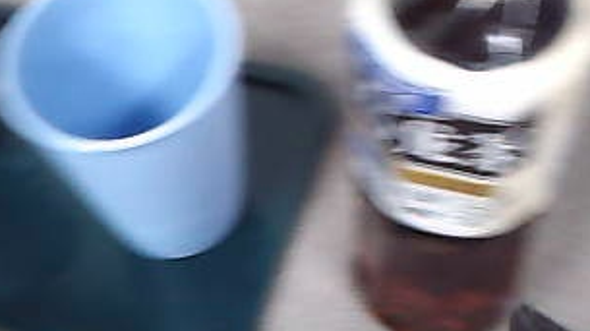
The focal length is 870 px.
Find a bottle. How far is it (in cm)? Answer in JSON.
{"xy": [478, 20], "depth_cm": 20.4}
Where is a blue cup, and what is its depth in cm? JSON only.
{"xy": [117, 68], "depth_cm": 36.1}
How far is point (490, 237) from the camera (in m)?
0.27
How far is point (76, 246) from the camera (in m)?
0.39
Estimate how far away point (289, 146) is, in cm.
40.2
